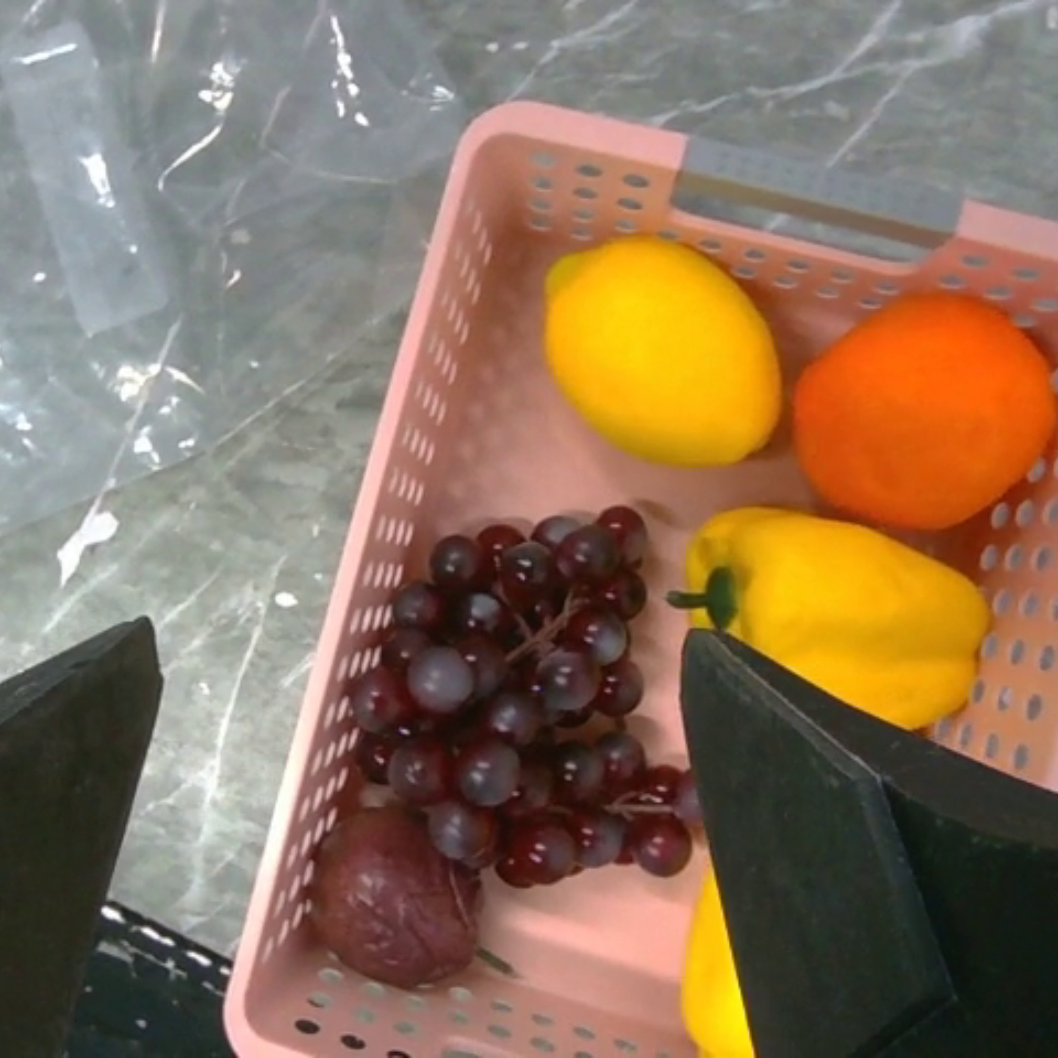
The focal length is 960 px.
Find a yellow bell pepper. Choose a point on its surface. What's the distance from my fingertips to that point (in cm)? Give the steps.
Where the fingertips would meet: pixel (418, 645), depth ≈ 14.9 cm
Yellow bell pepper: pixel (862, 616), depth ≈ 27.8 cm
Ahead = object depth - fingertip depth = 27.8 - 14.9 = 12.9 cm
Right of the fingertips ≈ 12.4 cm
Down from the fingertips ≈ 0.8 cm
Distance = sqrt(ahead^2 + right^2 + down^2) = sqrt(12.9^2 + 12.4^2 + 0.8^2) = 17.9 cm
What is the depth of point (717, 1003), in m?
0.29
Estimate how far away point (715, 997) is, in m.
0.29
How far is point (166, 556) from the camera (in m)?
0.37
